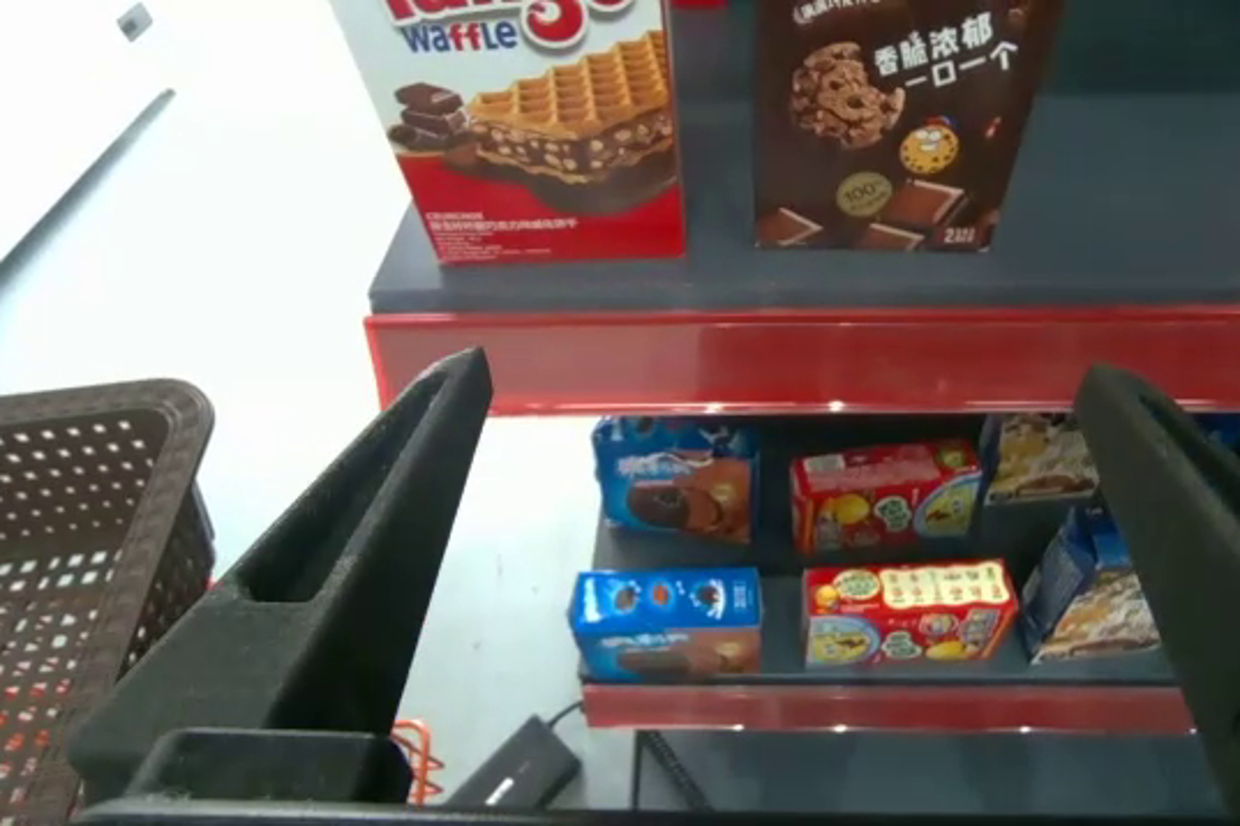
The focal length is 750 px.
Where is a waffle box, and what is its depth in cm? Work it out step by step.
Pixel: (520, 84)
Edges: (384, 131), (675, 131)
Span in the image = 675 - 384 = 291 px
Actual span ≈ 10.3 cm
Depth = focal length * actual span / span in the image = 750 * 10.3 / 291 = 26.5 cm
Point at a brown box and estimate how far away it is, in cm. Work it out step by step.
Pixel: (894, 79)
Edges: (756, 125), (1024, 125)
Span in the image = 1024 - 756 = 268 px
Actual span ≈ 9.0 cm
Depth = focal length * actual span / span in the image = 750 * 9.0 / 268 = 25.2 cm
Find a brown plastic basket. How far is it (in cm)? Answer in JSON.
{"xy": [100, 545], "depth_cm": 43.0}
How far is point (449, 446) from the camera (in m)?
0.11
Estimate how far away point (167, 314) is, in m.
1.84
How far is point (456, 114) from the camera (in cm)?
25.6
